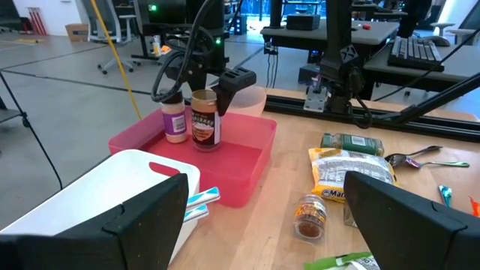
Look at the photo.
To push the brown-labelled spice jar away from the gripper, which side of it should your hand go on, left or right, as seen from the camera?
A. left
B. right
B
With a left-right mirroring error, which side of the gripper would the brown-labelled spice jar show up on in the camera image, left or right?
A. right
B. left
A
